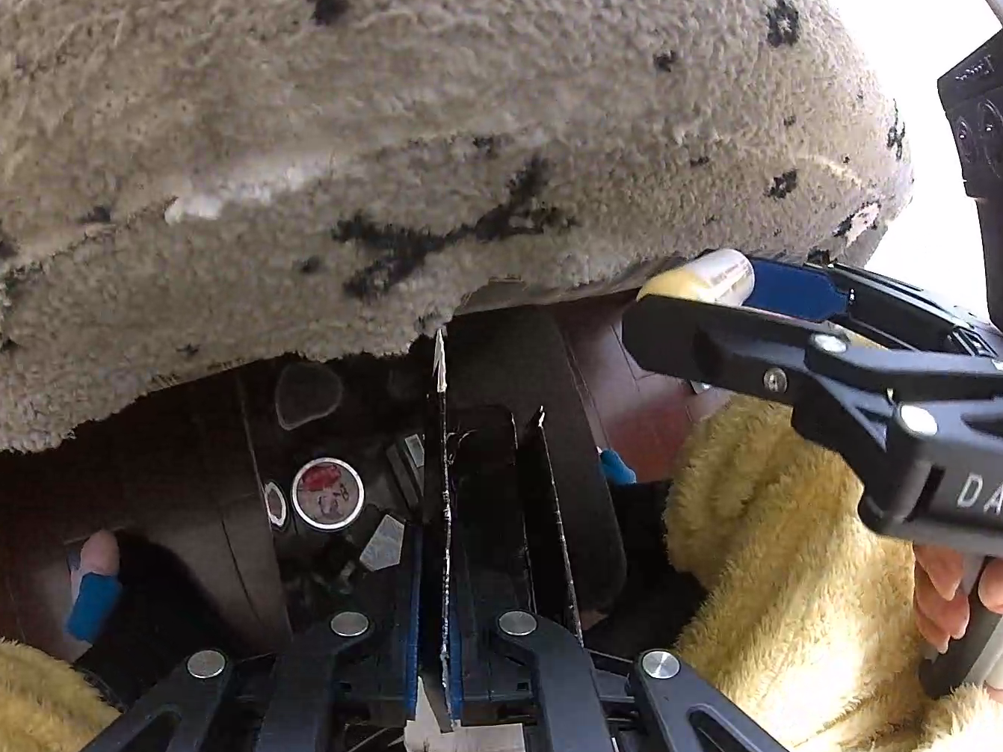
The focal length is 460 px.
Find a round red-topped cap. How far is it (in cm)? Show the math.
Pixel: (327, 494)
Endpoints: (327, 457), (327, 531)
Size in pixels = 531 - 457 = 74 px
True size ≈ 6.7 cm
Distance from the camera = focal length * true size / size in pixels = 460 * 6.7 / 74 = 41.6 cm
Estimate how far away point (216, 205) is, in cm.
9.1
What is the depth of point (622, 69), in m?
0.09
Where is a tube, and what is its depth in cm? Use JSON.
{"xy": [702, 276], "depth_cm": 9.8}
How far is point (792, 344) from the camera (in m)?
0.07
